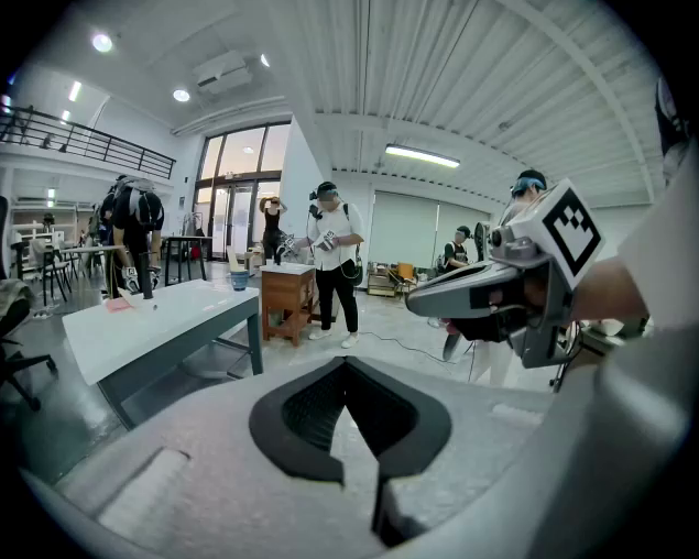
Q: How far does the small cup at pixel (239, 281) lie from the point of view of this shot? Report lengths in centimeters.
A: 67.0cm.
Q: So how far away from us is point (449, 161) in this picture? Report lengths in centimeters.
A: 195.0cm.
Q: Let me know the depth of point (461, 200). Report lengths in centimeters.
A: 367.0cm.
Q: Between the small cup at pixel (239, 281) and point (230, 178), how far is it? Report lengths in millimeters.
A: 5260mm.
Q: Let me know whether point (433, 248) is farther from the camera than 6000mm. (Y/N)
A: N.
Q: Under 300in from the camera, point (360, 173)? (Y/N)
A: Y.
